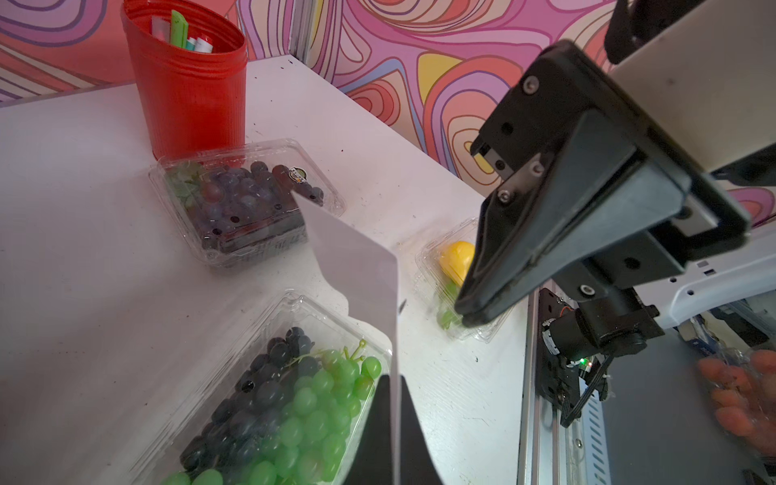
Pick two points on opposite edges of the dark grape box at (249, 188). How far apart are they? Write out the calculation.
Physical size ≈ 17.0 cm
Edge pixels: (180, 230), (307, 154)
Size in pixels = sqrt((307 - 180)^2 + (230 - 154)^2) = 148 px
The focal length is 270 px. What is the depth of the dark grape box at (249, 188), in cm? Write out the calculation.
Depth = focal length * physical size / size in pixels = 270 * 17.0 / 148 = 31.0 cm
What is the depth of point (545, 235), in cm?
9.3
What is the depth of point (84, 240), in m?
0.267
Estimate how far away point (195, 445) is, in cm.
19.3
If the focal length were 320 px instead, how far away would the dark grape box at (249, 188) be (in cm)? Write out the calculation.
Depth = focal length * physical size / size in pixels = 320 * 17.0 / 148 = 36.8 cm
